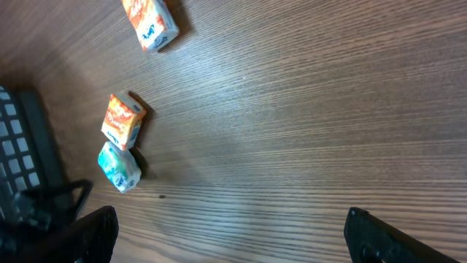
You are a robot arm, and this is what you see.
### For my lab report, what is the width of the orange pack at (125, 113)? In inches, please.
2.1

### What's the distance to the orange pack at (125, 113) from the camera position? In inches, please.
12.8

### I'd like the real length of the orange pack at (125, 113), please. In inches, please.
2.9

